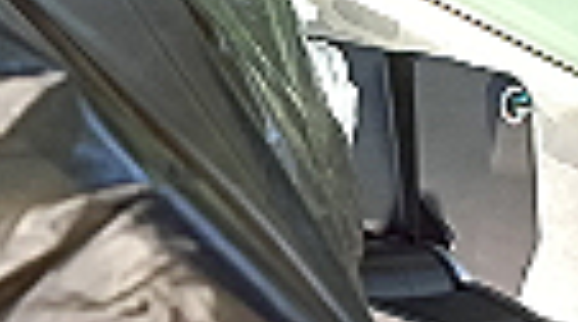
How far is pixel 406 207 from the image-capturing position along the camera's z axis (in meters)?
0.606

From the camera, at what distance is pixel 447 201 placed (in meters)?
0.617

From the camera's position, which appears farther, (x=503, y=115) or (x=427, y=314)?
(x=503, y=115)

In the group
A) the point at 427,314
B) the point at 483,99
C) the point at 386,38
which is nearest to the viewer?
the point at 427,314

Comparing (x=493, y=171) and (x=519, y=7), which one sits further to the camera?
(x=519, y=7)

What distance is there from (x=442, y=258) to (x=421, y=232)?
68 mm

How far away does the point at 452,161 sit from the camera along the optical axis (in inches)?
24.50

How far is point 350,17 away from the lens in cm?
84.8

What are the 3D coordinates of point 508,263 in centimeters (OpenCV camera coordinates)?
(31.0, 14.4, 67.0)

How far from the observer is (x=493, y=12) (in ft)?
3.184

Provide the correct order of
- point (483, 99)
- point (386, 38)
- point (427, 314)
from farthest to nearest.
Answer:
point (386, 38) → point (483, 99) → point (427, 314)

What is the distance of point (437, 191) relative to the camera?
61.0 cm

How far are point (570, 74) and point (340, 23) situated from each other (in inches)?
27.75

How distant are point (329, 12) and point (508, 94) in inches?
13.29

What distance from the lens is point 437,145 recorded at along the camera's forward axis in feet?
2.008

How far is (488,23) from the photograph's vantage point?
100.4 cm

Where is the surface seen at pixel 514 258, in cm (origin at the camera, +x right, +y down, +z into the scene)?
(32.0, 13.8, 67.5)

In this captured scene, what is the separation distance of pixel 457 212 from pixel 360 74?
22.5cm

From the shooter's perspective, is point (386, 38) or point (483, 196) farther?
point (386, 38)

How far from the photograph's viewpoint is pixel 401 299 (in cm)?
46.7

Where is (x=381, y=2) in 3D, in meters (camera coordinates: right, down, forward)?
(0.178, -0.308, 0.889)

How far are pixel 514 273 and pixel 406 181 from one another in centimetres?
22.5

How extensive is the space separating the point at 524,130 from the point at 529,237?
157mm
